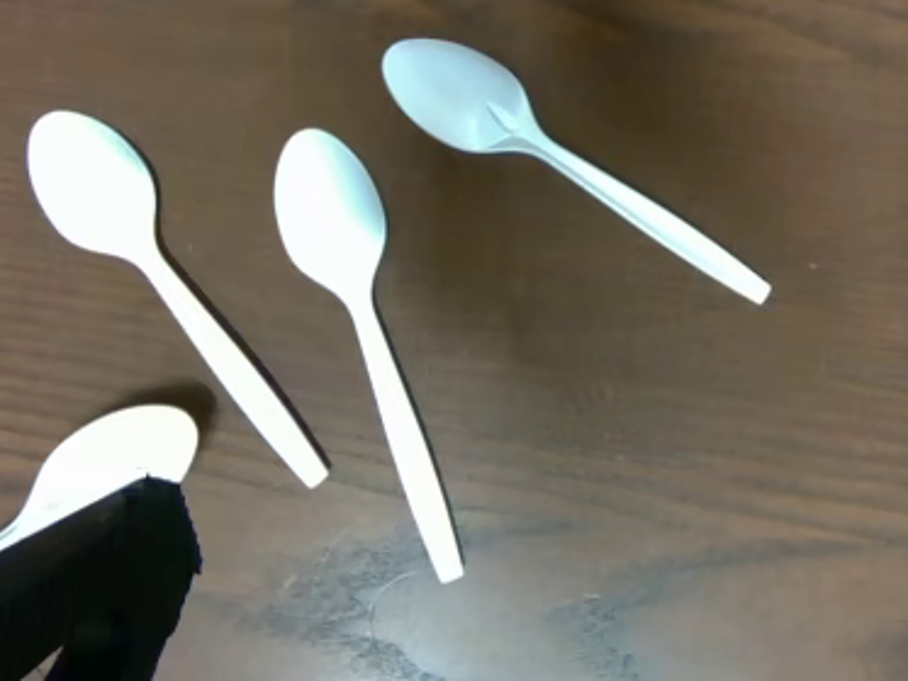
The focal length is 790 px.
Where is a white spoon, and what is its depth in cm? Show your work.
Location: (332, 220)
Edges: (301, 131), (450, 579)
Apparent size = √((450 - 301)² + (579 - 131)²) = 472 px
Actual size ≈ 16.8 cm
Distance from the camera = focal length · actual size / apparent size = 790 · 16.8 / 472 = 28.1 cm
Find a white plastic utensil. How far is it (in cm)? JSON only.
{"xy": [93, 183], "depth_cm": 28.4}
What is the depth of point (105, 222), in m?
0.28
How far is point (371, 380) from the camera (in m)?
0.28
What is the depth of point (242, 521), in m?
0.27
